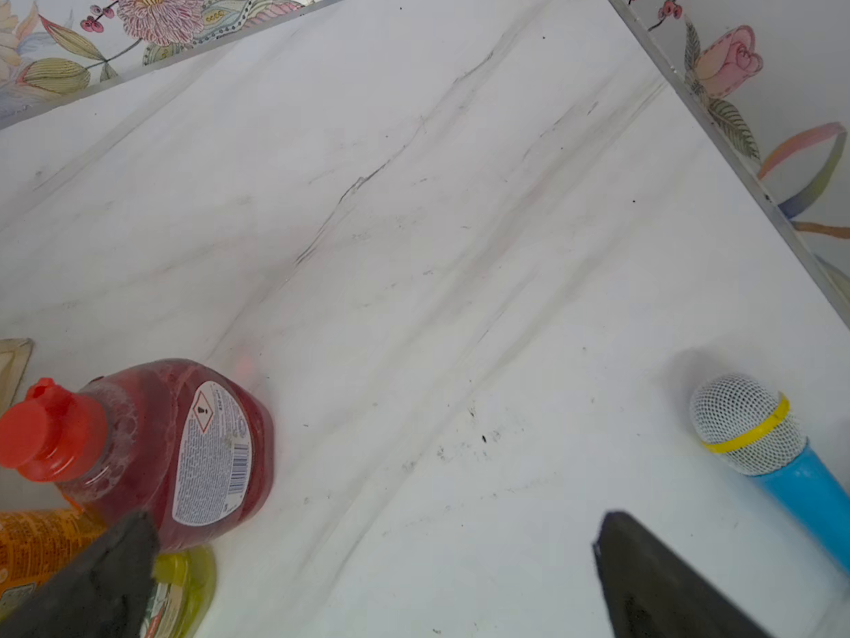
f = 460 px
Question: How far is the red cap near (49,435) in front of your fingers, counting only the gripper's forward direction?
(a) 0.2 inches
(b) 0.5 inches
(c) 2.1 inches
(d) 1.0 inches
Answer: (c)

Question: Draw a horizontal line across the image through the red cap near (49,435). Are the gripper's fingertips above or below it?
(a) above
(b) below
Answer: (b)

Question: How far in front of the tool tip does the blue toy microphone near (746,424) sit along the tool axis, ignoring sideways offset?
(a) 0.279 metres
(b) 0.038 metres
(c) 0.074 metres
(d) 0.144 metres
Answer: (d)

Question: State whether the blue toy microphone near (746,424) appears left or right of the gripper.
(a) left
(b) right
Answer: (b)

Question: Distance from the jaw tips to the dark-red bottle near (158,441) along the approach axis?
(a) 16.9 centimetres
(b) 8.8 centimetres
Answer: (b)

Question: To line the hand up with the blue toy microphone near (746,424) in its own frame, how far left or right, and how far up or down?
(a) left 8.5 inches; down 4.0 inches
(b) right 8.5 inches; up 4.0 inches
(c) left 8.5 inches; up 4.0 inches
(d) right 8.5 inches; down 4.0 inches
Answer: (d)

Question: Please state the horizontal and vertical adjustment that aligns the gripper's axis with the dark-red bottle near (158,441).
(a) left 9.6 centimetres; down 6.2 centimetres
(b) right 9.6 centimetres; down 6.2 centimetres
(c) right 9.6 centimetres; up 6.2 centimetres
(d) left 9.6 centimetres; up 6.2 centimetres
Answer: (a)

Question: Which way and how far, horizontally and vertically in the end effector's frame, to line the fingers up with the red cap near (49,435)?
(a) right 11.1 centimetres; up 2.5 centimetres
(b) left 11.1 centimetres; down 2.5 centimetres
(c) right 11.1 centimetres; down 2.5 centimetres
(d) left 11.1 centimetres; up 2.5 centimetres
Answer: (b)

